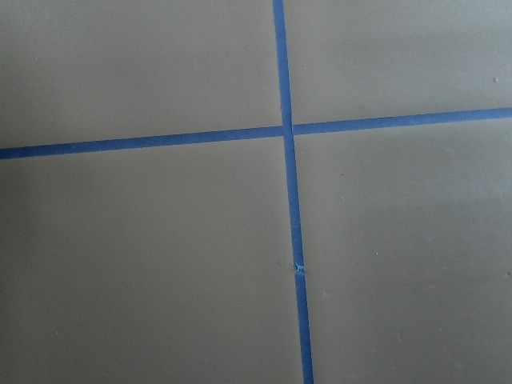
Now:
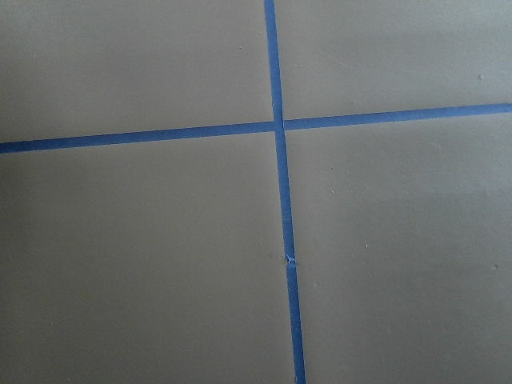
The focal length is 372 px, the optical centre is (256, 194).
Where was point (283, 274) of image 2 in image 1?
[292, 281]
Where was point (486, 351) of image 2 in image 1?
[497, 360]
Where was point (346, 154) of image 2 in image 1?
[356, 159]
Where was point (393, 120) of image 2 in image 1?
[405, 124]
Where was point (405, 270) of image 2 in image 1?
[416, 278]
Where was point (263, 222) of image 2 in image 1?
[271, 229]
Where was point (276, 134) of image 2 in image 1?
[285, 139]
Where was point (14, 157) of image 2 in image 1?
[17, 163]
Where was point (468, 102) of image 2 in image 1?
[482, 105]
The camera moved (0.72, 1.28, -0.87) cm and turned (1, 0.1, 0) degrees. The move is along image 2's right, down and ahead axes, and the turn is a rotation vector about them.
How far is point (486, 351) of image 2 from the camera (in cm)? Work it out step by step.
Match in image 1: (497, 360)
Lens distortion: small
Without the rotation = (497, 360) rotated by (-1, -0.1, 0) degrees = (498, 368)
Disparity in y = 368 - 351 = 17 px
Pixels from centre = 368 - 194 = 174 px
Depth = (focal length * move down - pixels from centre * move ahead) / disparity = (372 * 1.28 - 174 * (-0.87)) / 17 = (476.16 - (-151.38)) / 17 = 627.54 / 17 = 36.9 cm
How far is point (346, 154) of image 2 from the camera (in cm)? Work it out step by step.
Match in image 1: (356, 159)
Lens distortion: small
Without the rotation = (356, 159) rotated by (-1, -0.1, 0) degrees = (355, 166)
Disparity in y = 166 - 154 = 12 px
Pixels from centre = 166 - 194 = -28 px
Depth = (focal length * move down - pixels from centre * move ahead) / disparity = (372 * 1.28 - (-28) * (-0.87)) / 12 = (476.16 - 24.36) / 12 = 451.8 / 12 = 37.6 cm
